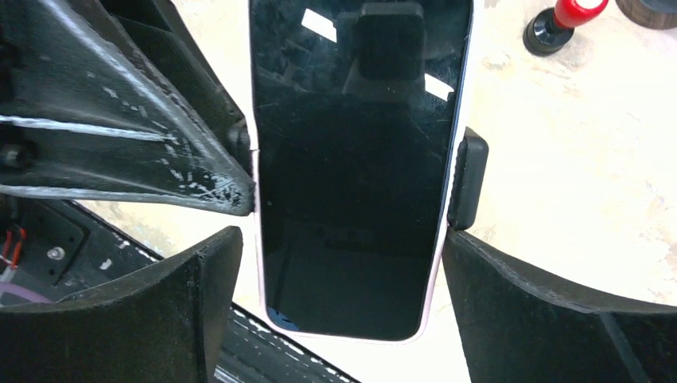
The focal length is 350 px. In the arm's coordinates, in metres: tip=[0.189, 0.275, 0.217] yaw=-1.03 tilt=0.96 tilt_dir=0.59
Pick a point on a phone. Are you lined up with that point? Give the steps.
Phone: pixel (358, 61)
Spot straight below the gripper: (341, 232)
Gap right in the image ~ 0.009 m
Gap up in the image ~ 0.058 m
Image right, in the arm's axes = (cos(yaw), sin(yaw)) = (cos(-1.03), sin(-1.03)) = (0.515, -0.857)
Image up, in the arm's axes = (-sin(yaw), cos(yaw)) = (0.857, 0.515)
Move = gap right * image right + gap up * image up = 0.009 * (0.515, -0.857) + 0.058 * (0.857, 0.515) = (0.054, 0.022) m
Goal = tip + move = (0.189, 0.275) + (0.054, 0.022) = (0.243, 0.297) m
Length of the move = sqrt(0.054**2 + 0.022**2) = 0.058 m
Lined up (within 0.02 m)? 0.058 >= 0.02, so no
